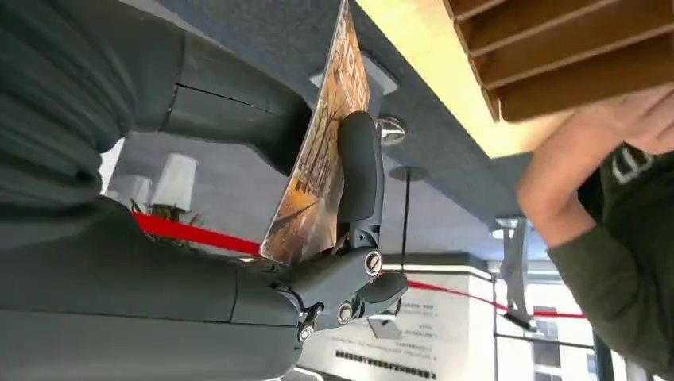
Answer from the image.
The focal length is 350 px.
Between the surface at (x=464, y=352) and the surface at (x=462, y=29), which is at greater depth?
Answer: the surface at (x=464, y=352)
Where along the depth axis is the surface at (x=528, y=55), counting from the camera?
Answer: 22.8 cm
Does the camera see the surface at (x=638, y=52) from a shorter distance than the surface at (x=437, y=54)? True or false?
Answer: true
Please tell me the depth of the surface at (x=495, y=340) as seen from the camera.
Answer: 530.8 cm
Taking 270 cm as the threshold, is the surface at (x=320, y=23) beyond it from the camera? True or false?
Answer: false
